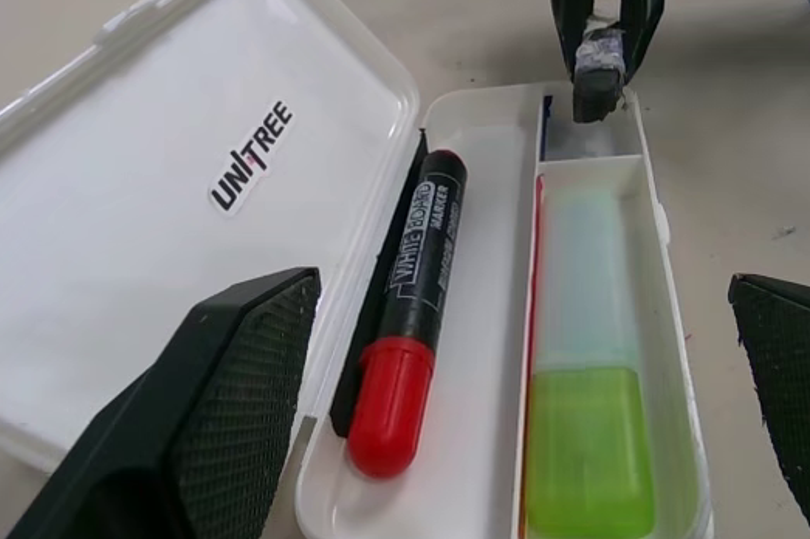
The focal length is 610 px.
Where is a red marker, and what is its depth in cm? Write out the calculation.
Location: (398, 360)
Endpoints: (384, 309), (440, 320)
Span in pixels = √((440 − 384)² + (320 − 309)²) = 57 px
True span ≈ 1.5 cm
Depth = focal length × true span / span in pixels = 610 × 1.5 / 57 = 16.1 cm
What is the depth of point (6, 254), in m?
0.114
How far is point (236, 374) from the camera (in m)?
0.069
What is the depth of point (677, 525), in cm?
12.1
